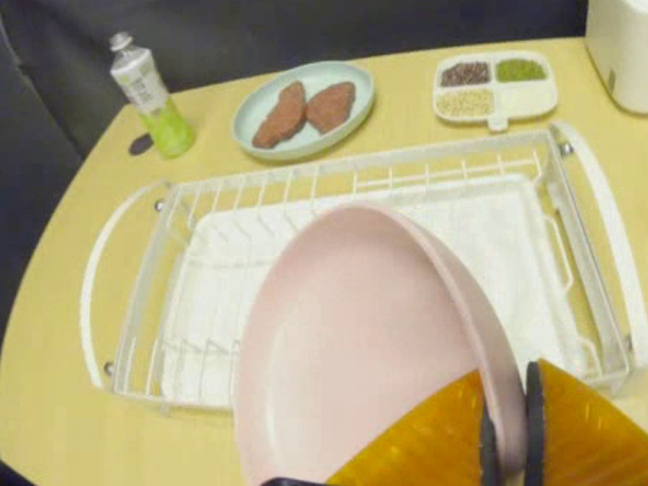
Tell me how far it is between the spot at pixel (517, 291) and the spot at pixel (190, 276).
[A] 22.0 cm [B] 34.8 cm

[B]

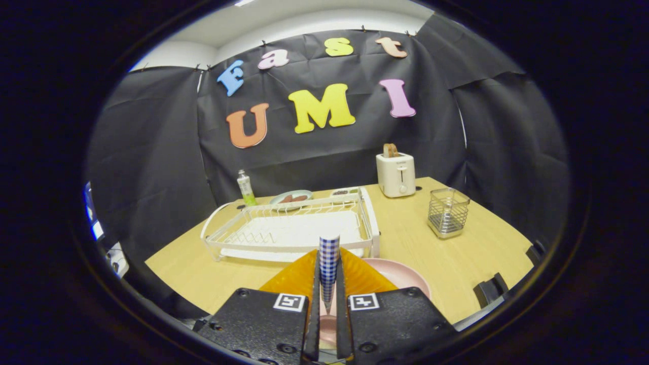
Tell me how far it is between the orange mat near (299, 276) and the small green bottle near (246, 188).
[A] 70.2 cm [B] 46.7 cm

[A]

